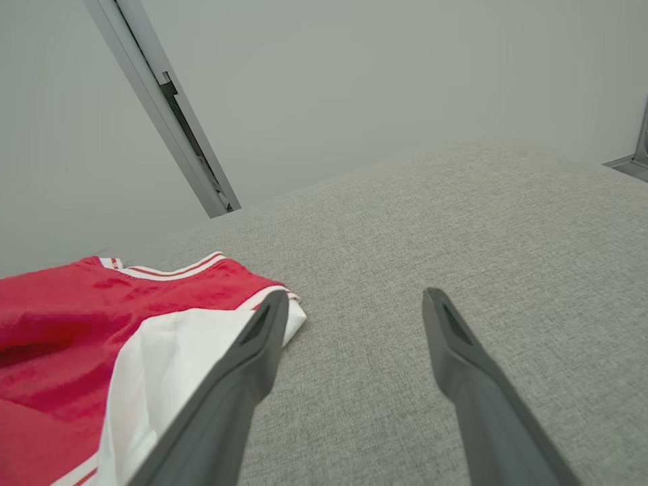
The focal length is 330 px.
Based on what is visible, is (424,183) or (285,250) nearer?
(285,250)

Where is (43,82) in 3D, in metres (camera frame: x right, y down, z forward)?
(-0.426, -0.243, 0.540)

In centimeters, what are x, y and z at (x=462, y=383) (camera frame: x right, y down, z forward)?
(3.2, 3.3, 7.3)

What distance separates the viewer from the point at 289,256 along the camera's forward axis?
0.267 meters

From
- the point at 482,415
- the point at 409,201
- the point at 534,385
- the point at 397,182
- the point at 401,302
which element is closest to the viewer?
the point at 482,415

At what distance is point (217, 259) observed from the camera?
0.918 ft

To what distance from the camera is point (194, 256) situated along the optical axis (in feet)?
1.024

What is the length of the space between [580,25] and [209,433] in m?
0.871

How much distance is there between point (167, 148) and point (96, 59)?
153 millimetres

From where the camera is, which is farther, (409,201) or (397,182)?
(397,182)

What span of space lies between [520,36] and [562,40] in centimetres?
9.6

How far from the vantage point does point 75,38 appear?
0.523 metres

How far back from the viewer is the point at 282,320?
0.312 feet

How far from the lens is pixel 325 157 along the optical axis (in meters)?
0.676

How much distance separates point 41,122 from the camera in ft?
1.849

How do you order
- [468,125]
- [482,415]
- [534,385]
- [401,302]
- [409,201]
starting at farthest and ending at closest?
[468,125], [409,201], [401,302], [534,385], [482,415]

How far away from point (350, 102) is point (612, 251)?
53.1 cm

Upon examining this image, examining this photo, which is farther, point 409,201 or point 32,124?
point 32,124

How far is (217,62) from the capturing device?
22.60 inches

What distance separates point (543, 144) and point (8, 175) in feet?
2.615

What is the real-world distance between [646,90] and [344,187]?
2.693 ft

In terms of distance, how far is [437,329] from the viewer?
86 millimetres

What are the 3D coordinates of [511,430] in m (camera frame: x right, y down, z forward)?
(0.036, 0.036, 0.058)
